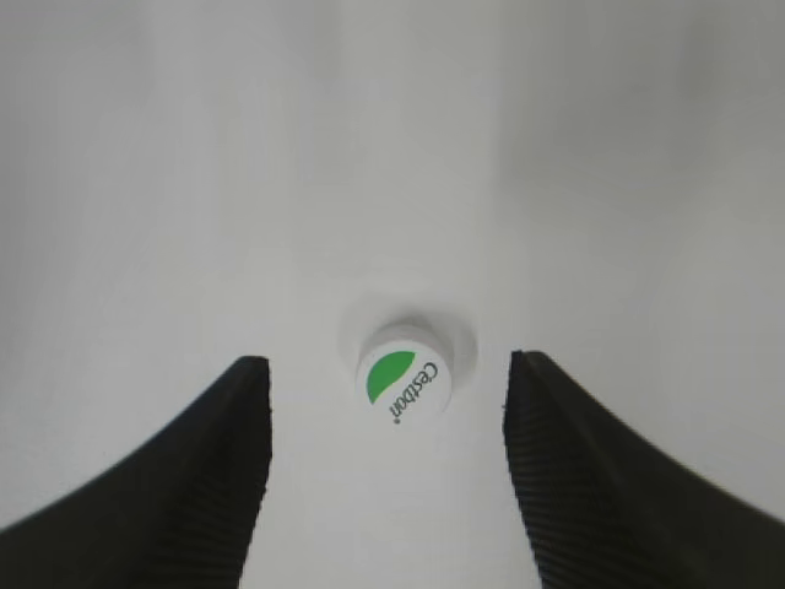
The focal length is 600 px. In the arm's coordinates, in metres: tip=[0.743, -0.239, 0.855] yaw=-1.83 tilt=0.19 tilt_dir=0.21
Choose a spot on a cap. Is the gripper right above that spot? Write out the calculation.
Cap: at (404, 379)
Where the gripper would land: (409, 272)
Offset right in the picture ≈ 0.000 m
Offset up in the picture ≈ -0.031 m
Picture right, in the arm's axes = (cos(yaw), sin(yaw)) = (cos(-1.83), sin(-1.83)) = (-0.256, -0.967)
Picture up, in the arm's axes = (-sin(yaw), cos(yaw)) = (0.967, -0.256)
Move = offset right · picture right + offset up · picture up = 0.000 · (-0.256, -0.967) + (-0.031) · (0.967, -0.256) = (-0.030, 0.008) m
Target = tip + move = (0.743, -0.239) + (-0.030, 0.008) = (0.713, -0.231) m
Length of the move = √((-0.030)² + 0.008²) = 0.031 m
Lined up (within 0.02 m)? 0.031 ≥ 0.02, so no
